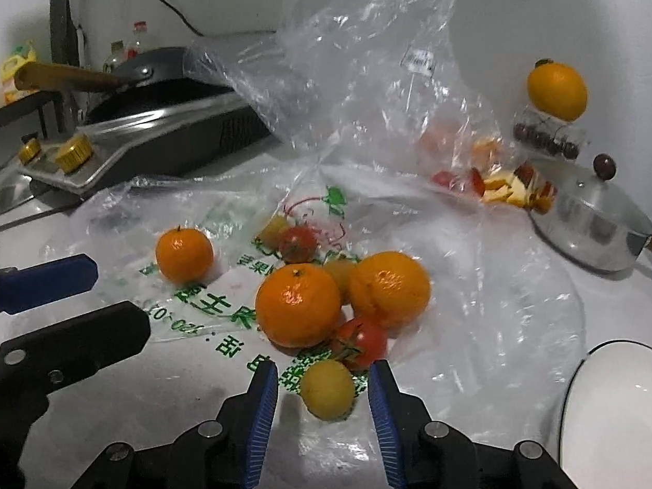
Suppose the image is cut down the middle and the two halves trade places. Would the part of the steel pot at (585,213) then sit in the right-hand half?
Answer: No.
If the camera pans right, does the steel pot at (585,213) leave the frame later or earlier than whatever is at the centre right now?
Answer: Later.
